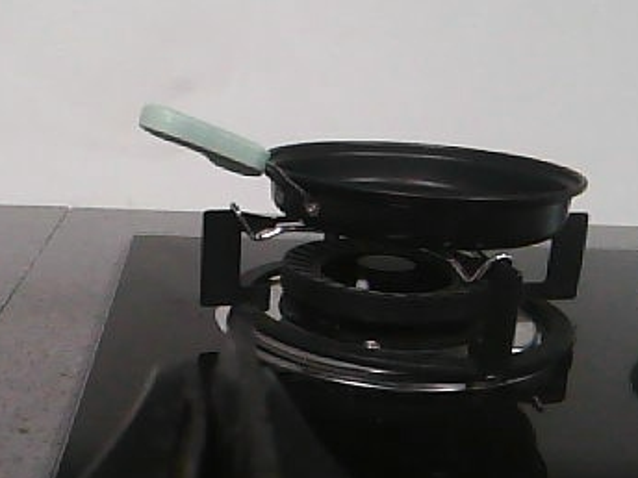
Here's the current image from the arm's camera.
closest to cam between the pale-green handle at (201, 138) and pixel (575, 321)? Answer: pale-green handle at (201, 138)
How far do you reckon the pale-green handle at (201, 138) is from pixel (80, 65)? In m, please. Round it. Answer: 0.34
What is the distance between the camera and pixel (620, 197)? In m, please. Round it. Answer: 0.78
Distance from pixel (575, 321) to pixel (620, 197)? In m, please. Round it. Answer: 0.29
How far away from the viewer does pixel (80, 65) sit? In m, please. Round it. Answer: 0.70
